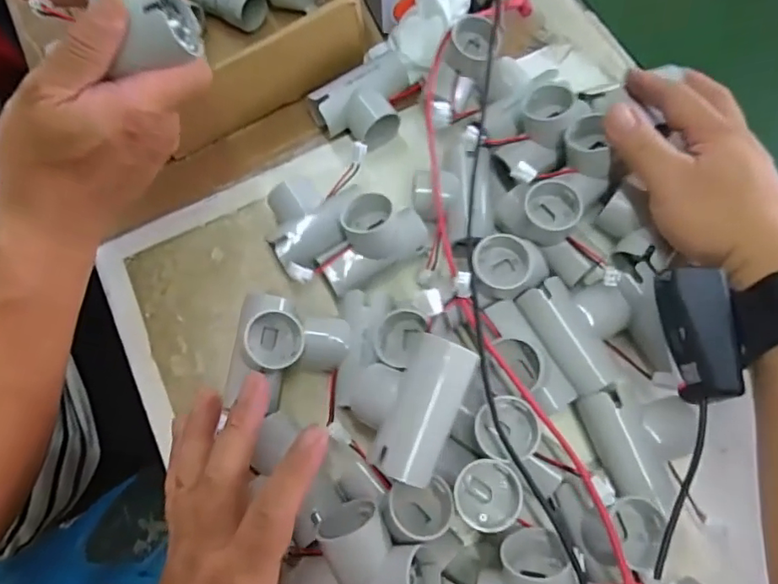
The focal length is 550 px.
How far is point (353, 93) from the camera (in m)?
0.396
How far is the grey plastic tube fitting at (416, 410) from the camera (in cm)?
29.9
